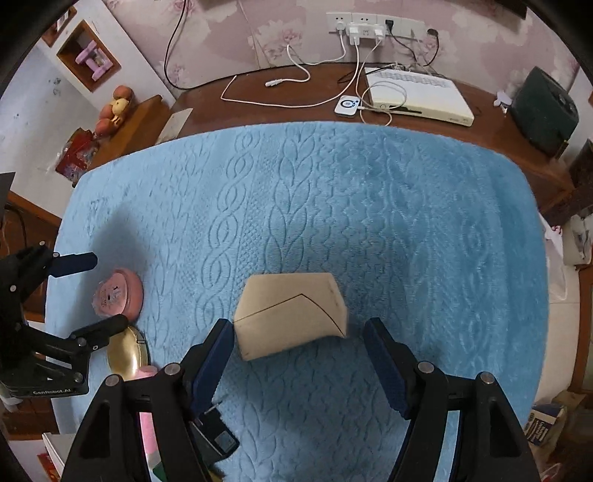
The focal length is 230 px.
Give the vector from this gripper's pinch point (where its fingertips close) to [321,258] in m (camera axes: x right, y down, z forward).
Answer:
(0.011, -0.038, 0.008)

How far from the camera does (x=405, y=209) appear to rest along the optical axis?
0.134 meters

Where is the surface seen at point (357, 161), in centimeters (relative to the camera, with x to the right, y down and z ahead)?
(4.0, -7.2, 14.8)

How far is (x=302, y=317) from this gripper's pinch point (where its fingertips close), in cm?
2.5

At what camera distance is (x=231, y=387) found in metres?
0.128

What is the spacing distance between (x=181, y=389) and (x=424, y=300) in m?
0.130

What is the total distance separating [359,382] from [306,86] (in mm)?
799

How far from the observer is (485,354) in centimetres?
10.1

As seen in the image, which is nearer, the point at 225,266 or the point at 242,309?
the point at 242,309

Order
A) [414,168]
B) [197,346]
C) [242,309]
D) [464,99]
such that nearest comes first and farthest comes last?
[197,346] < [242,309] < [414,168] < [464,99]

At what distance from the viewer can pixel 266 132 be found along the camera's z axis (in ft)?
0.562

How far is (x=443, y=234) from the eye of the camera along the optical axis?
125mm

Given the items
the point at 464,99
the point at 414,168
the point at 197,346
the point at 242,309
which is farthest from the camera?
the point at 464,99

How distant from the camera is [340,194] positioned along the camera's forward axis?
14.4 centimetres

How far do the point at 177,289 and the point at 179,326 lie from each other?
0.027 metres

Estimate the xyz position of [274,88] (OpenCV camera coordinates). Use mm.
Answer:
(-87, -590, 612)

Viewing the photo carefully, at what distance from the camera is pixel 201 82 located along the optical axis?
0.723 m

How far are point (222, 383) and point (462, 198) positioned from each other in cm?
20.7

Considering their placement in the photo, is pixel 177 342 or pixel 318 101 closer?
pixel 177 342

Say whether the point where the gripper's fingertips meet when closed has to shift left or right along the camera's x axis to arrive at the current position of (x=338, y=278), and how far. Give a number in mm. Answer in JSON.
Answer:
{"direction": "right", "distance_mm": 21}

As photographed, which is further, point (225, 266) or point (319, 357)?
point (225, 266)

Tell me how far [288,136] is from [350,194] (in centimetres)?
7.4

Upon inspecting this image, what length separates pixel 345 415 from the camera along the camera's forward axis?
111mm

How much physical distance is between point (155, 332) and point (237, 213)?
114mm

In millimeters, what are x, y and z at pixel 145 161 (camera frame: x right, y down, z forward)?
(-180, -116, 201)

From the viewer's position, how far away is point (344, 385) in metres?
0.117

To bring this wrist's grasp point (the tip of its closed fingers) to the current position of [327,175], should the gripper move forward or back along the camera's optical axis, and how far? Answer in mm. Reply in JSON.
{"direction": "forward", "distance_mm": 21}
